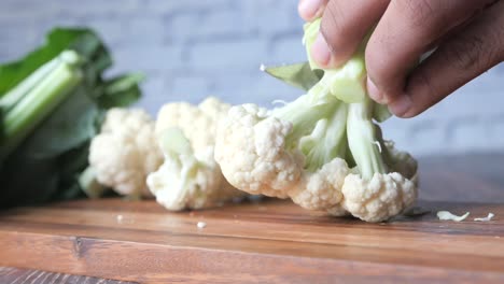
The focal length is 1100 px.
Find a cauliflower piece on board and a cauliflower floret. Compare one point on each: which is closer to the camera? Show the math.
Cauliflower piece on board: pixel (125, 152), depth ≈ 59.7 cm
Cauliflower floret: pixel (319, 145), depth ≈ 46.6 cm
Compare the depths: 46.6 < 59.7
Closer to the camera: cauliflower floret
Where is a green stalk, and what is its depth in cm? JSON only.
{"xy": [364, 139], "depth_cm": 46.3}
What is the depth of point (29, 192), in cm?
62.7
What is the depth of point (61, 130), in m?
0.640
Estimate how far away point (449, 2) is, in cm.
39.0
